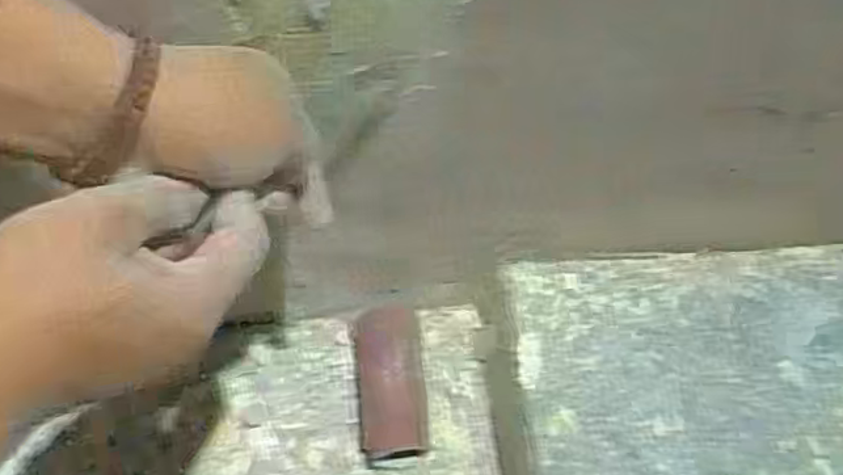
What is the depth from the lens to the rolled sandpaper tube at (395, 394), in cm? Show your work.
Edge pixels: (384, 305), (396, 460)
Real size parallel to the image plane ≈ 10.2 cm
Size in the image = sqrt((396 - 384)^2 + (460 - 305)^2) = 155 px
Focal length ≈ 800 px
Depth = focal length * real size / size in the image = 800 * 10.2 / 155 = 52.6 cm
